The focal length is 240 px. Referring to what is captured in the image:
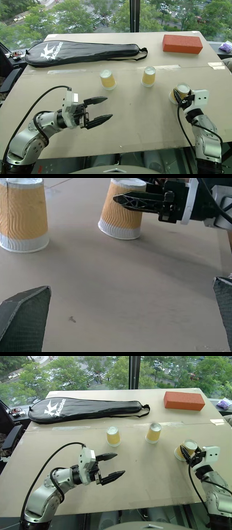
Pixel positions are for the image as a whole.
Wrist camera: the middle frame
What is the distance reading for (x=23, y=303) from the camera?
74 millimetres

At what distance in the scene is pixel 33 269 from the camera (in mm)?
280

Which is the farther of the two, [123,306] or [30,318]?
[123,306]

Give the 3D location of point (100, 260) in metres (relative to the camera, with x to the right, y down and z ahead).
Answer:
(-0.021, -0.005, 0.322)

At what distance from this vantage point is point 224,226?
1.101ft

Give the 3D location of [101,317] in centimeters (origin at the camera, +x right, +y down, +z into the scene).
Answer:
(-1.4, 5.4, 23.4)

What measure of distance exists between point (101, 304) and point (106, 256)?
0.10 meters

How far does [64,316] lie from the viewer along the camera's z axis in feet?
0.74

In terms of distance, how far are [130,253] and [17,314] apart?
0.29m

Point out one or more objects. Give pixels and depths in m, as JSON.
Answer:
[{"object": "held cup", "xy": [122, 214], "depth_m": 0.363}]

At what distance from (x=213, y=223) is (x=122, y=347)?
0.762 ft

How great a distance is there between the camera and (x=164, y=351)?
0.21 metres

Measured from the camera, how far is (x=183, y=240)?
429 millimetres

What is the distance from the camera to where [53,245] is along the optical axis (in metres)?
0.33

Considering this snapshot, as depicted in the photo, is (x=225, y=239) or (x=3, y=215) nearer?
(x=3, y=215)

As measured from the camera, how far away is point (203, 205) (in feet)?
1.06

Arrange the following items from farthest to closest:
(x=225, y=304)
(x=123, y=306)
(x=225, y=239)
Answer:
(x=225, y=239) → (x=123, y=306) → (x=225, y=304)

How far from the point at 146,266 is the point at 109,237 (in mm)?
89
